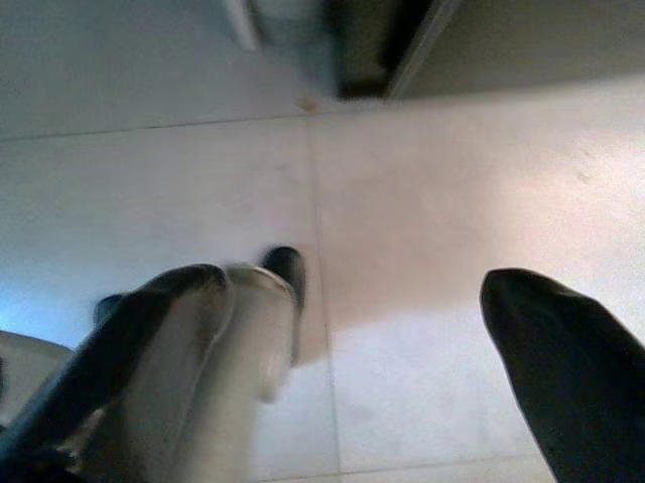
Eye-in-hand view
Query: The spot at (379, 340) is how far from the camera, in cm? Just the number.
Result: 65.8
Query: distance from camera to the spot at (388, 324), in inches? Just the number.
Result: 25.9
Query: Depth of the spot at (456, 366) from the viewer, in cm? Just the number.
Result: 66.3
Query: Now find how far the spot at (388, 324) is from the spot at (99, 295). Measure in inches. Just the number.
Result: 18.4
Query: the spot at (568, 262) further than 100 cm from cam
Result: no
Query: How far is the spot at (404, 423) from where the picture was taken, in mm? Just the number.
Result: 663
